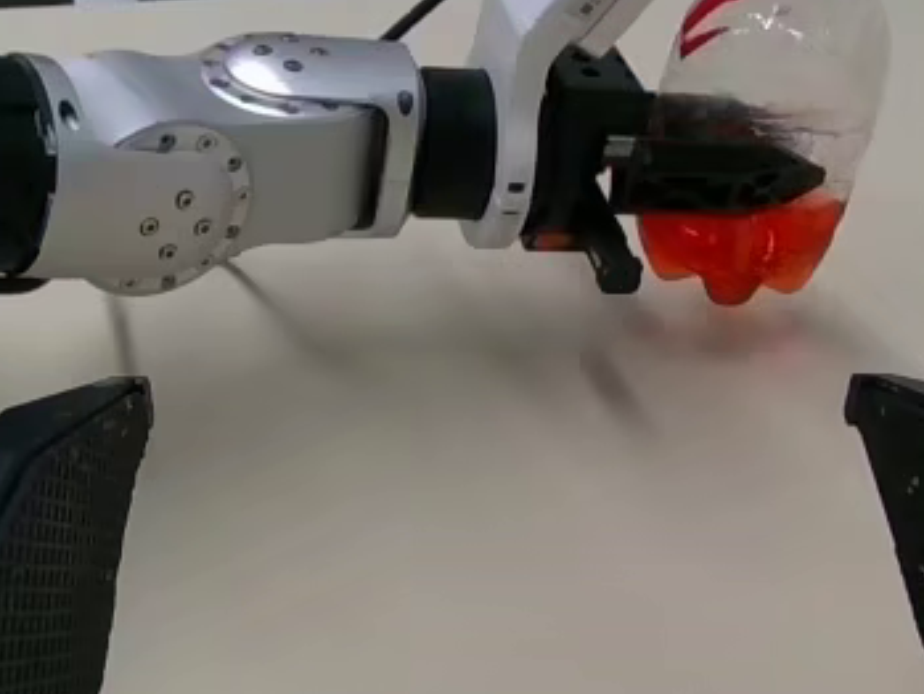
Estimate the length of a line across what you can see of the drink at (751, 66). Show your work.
Physical size ≈ 6.7 cm
Edge pixels: (678, 42), (878, 109)
Size in pixels = √((878 − 678)² + (109 − 42)²) = 211 px
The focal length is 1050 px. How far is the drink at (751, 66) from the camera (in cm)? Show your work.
Depth = focal length × physical size / size in pixels = 1050 × 6.7 / 211 = 33.3 cm
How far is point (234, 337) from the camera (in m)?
0.373
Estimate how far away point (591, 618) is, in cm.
28.6
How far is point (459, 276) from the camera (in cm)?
40.7
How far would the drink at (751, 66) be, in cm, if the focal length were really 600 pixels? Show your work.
Depth = focal length × physical size / size in pixels = 600 × 6.7 / 211 = 19.1 cm
